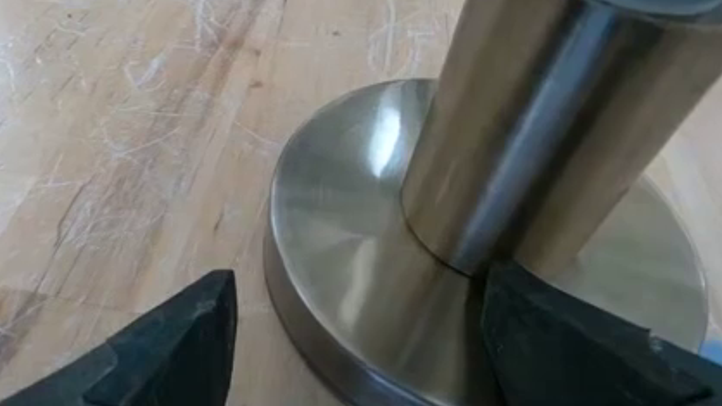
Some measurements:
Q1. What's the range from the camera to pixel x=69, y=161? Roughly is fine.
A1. 0.13 m

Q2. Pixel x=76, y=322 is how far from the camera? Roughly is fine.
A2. 0.11 m

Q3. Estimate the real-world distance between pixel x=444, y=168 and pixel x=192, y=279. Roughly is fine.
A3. 0.06 m

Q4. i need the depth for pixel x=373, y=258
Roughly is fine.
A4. 0.12 m

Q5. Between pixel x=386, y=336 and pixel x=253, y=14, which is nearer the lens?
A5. pixel x=386, y=336

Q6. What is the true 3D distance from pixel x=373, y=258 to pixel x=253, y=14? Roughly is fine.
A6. 0.11 m

